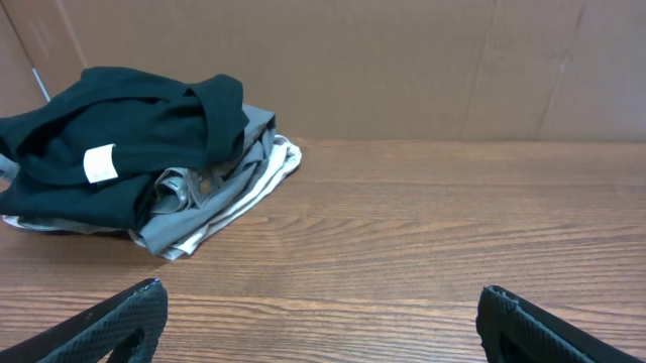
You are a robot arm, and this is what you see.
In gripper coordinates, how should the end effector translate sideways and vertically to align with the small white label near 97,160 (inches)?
left 8.3, down 1.7
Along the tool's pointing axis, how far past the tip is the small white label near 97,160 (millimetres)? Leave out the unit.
211
